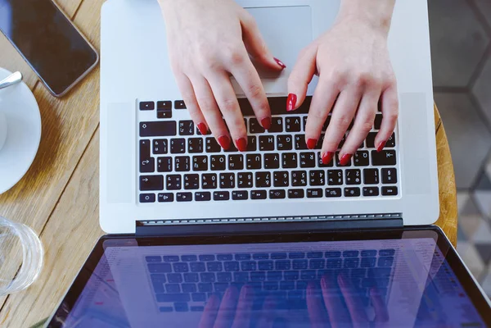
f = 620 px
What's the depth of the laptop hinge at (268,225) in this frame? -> Estimated at 66.1 cm.
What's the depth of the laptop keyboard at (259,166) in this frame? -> Estimated at 65.5 cm.
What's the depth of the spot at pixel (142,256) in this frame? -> Estimated at 62.9 cm.
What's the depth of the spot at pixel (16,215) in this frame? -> Estimated at 70.2 cm.
